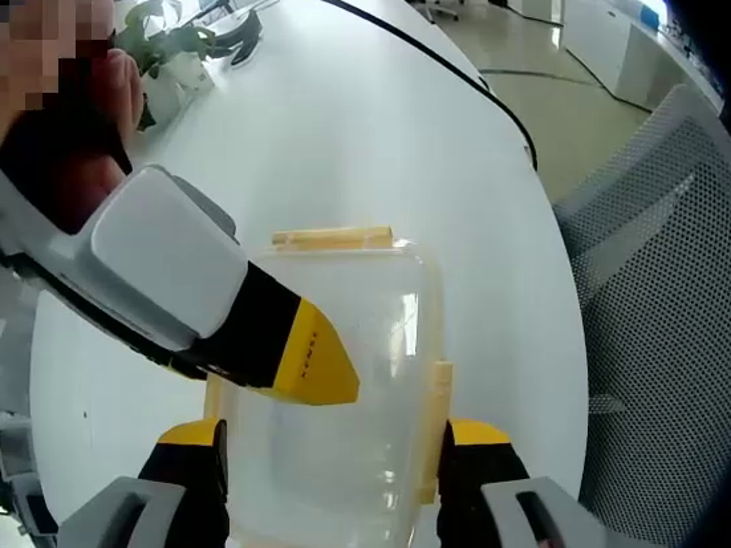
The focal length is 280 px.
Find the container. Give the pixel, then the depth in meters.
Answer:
[329,413], 0.172 meters

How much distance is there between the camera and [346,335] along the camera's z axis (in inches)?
7.56

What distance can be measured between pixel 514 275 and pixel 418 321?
0.255 feet

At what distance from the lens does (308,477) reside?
15.5cm

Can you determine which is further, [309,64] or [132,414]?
[309,64]

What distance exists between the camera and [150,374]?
8.62 inches

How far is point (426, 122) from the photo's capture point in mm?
248

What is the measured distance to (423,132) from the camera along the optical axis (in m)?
0.244

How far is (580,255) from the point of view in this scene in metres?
0.185

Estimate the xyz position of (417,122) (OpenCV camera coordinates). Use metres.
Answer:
(0.054, -0.152, 0.250)

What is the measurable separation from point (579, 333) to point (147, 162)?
663mm

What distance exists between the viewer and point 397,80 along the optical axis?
0.284 metres

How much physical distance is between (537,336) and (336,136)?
257 mm

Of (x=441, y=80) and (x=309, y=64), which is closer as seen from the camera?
(x=441, y=80)

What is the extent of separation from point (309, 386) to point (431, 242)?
0.160 meters

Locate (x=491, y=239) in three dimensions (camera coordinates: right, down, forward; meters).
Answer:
(0.094, -0.027, 0.194)

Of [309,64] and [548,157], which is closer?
[309,64]

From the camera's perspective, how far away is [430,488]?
8.0 cm
